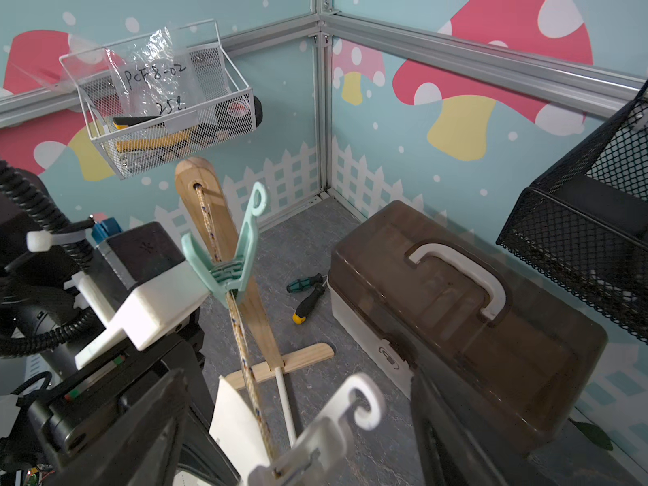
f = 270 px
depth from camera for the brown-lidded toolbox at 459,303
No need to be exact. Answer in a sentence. The brown-lidded toolbox at 459,303 has a depth from the camera of 38 cm.
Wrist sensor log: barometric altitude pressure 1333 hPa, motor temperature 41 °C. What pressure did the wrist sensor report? It reported 1333 hPa.
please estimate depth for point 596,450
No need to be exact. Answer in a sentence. Relative to the camera, point 596,450 sits at a depth of 48 cm.
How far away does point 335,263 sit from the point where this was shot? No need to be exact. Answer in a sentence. The estimated depth of point 335,263 from the camera is 45 cm.
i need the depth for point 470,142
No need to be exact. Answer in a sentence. The estimated depth of point 470,142 from the camera is 47 cm.
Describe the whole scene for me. A robot's wrist camera looks down into the corner of a small work area with a metal frame and colourful cartoon-patterned walls. A wooden stand with a cord and pale green clothes hanger is near the middle, with a storage box and two screwdrivers on the grey floor. Mesh baskets hang at the sides, and black robot equipment is on the left.
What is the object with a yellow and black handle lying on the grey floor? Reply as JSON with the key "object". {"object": "screwdriver"}
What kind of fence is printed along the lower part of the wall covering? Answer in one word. Picket
